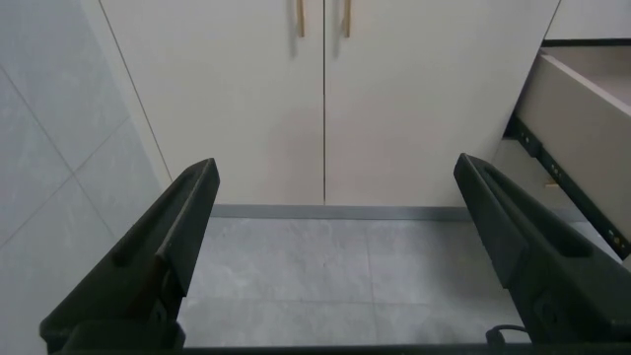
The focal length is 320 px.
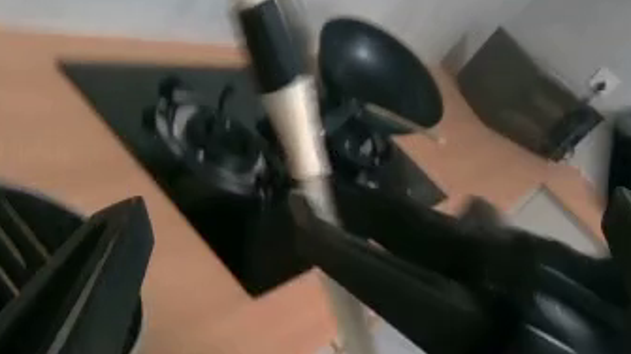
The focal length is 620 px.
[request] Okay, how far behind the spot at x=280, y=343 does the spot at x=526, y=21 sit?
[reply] roughly 1315 millimetres
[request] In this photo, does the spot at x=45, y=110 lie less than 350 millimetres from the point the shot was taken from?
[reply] no
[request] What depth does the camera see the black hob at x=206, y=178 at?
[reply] roughly 868 millimetres
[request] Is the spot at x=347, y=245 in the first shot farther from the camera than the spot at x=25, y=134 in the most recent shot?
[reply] yes
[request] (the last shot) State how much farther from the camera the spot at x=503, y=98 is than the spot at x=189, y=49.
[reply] roughly 681 millimetres
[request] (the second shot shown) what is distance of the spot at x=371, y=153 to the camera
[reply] roughly 966 millimetres
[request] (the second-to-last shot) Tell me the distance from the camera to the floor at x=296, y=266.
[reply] roughly 909 millimetres
